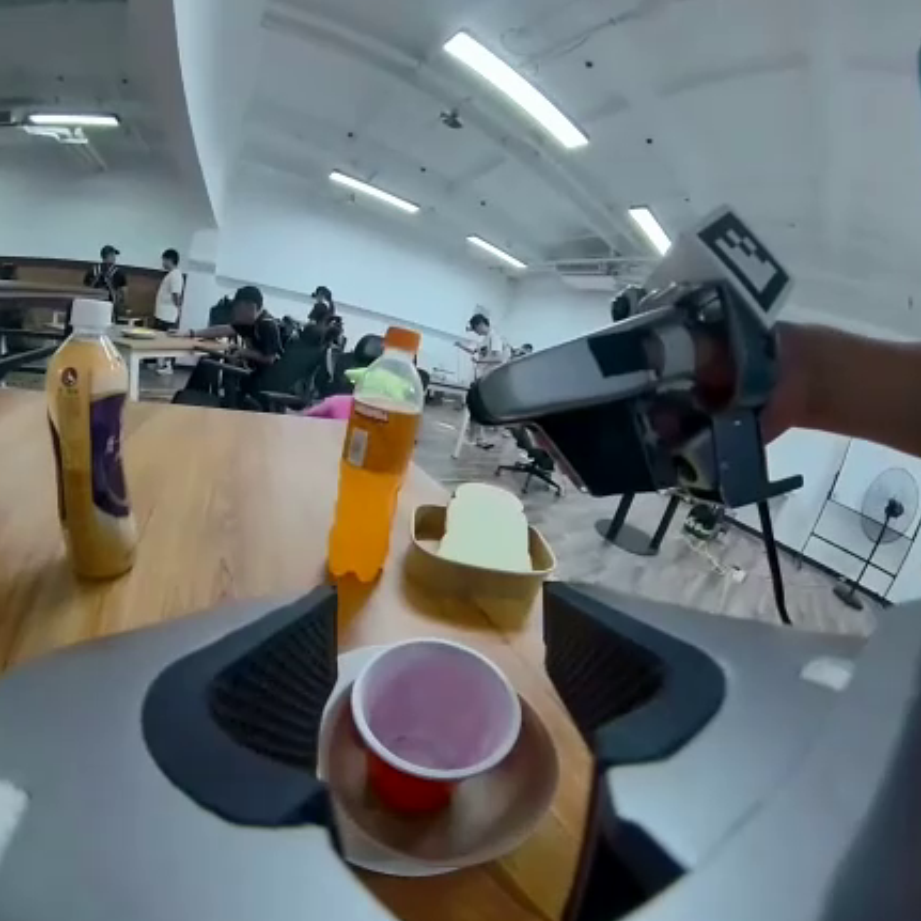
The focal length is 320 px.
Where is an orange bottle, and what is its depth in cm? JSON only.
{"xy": [387, 392], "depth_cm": 26.4}
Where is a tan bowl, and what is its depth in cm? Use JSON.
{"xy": [441, 575], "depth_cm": 31.3}
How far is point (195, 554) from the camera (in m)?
0.257
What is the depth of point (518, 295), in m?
6.266
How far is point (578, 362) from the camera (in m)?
0.131
